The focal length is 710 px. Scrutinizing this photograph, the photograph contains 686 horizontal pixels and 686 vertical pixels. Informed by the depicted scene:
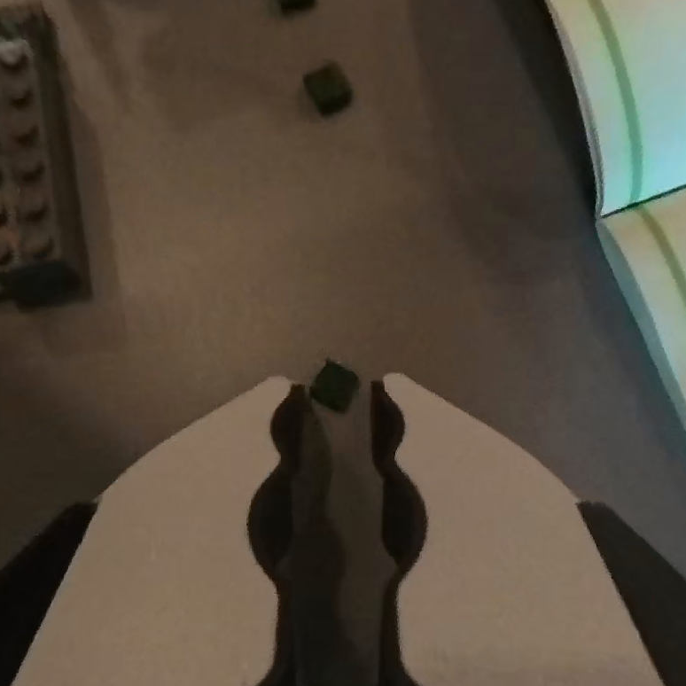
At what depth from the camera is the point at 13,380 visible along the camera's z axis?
5.88 inches

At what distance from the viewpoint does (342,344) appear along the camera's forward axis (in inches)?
5.93

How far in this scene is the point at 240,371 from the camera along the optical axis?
150mm

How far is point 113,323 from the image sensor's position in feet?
0.500

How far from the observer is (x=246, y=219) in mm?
158

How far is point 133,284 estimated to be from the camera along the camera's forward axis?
6.09 inches

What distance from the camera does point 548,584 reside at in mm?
80

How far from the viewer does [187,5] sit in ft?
0.562

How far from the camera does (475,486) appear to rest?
3.81 inches
